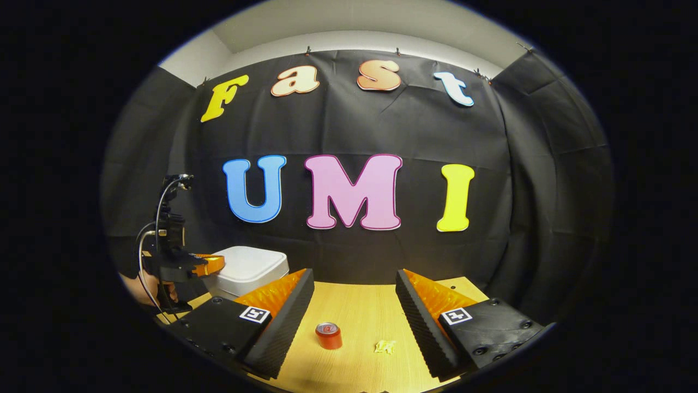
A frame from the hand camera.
The camera is separated from the spot at column 317, row 106 by 59.8 centimeters.
Seen from the camera, the spot at column 274, row 134 lies at a depth of 62.2 centimeters.
The estimated depth of the spot at column 430, row 251 from the camera is 64.2 centimeters.
The spot at column 302, row 214 lies at roughly 65.0 centimeters from the camera.
